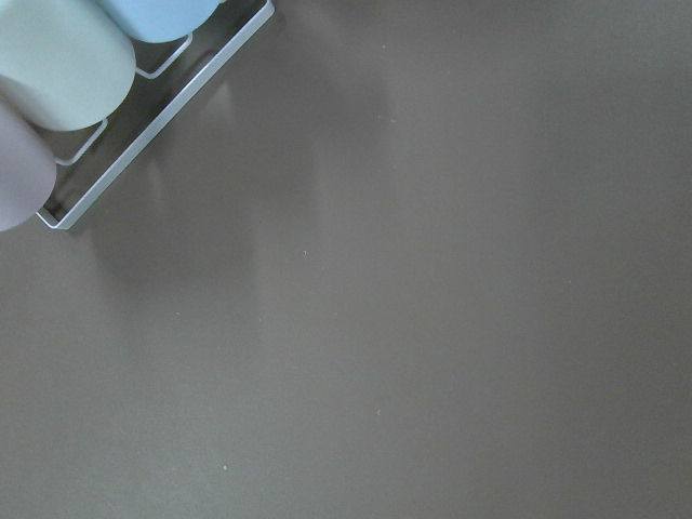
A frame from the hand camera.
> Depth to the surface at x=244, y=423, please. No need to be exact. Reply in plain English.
Roughly 35 centimetres.
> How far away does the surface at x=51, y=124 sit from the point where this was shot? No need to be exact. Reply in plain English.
Estimated at 27 centimetres.
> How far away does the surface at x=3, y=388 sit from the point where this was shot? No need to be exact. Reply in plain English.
I'd estimate 37 centimetres.
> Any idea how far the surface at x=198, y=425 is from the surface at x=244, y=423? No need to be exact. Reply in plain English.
I'd say 3 centimetres.
